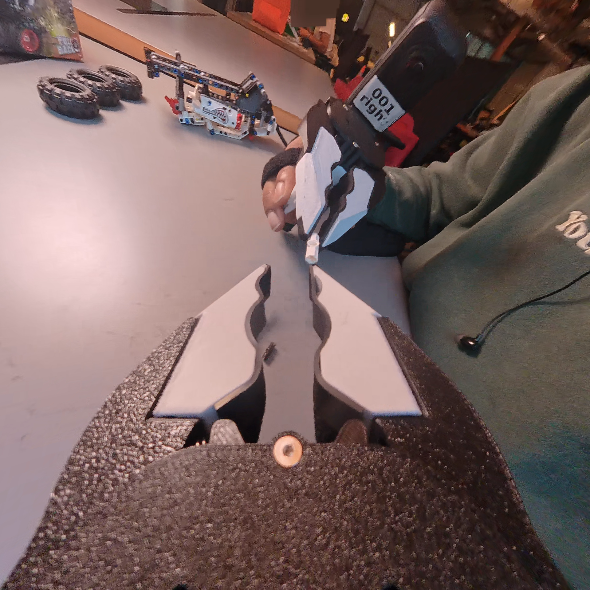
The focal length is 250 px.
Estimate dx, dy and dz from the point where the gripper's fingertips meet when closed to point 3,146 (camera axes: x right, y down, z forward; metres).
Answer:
(-0.275, -0.126, 0.081)

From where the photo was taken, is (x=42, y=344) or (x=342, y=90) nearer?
(x=42, y=344)

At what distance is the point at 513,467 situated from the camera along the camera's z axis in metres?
0.178

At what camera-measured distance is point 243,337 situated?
0.086 metres

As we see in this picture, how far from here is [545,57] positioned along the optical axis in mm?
4210

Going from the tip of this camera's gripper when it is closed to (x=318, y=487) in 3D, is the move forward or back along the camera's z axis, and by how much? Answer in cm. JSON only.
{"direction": "back", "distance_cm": 10.6}

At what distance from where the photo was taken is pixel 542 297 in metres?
0.196

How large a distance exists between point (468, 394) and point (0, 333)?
13.24 inches

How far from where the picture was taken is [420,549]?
4.0 cm

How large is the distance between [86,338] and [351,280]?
261 mm

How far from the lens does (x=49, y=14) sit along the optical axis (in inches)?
13.49

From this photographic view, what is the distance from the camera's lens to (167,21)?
0.673 meters

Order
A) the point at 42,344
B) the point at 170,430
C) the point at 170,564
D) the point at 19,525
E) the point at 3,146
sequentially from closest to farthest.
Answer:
the point at 170,564, the point at 170,430, the point at 19,525, the point at 42,344, the point at 3,146

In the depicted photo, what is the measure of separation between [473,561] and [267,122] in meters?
0.529

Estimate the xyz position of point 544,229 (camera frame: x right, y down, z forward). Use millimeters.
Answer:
(215, -56, 214)

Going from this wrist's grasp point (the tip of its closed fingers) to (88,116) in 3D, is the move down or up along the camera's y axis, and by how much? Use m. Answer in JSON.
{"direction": "up", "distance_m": 0.209}

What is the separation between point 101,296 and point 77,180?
0.147 meters

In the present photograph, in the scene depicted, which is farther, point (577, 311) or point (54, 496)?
point (577, 311)

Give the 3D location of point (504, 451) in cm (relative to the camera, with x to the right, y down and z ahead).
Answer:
(15.6, 11.6, 18.4)

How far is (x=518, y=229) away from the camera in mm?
232

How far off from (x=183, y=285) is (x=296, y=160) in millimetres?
140

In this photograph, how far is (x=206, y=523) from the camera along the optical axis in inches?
1.67

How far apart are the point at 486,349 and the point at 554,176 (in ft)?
0.544

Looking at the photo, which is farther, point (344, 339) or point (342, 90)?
point (342, 90)

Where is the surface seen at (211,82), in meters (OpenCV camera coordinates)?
(-0.126, -0.320, 0.373)

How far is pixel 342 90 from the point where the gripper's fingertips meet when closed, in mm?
1214

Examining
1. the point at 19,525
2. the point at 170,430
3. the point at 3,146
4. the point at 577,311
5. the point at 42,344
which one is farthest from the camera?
the point at 3,146
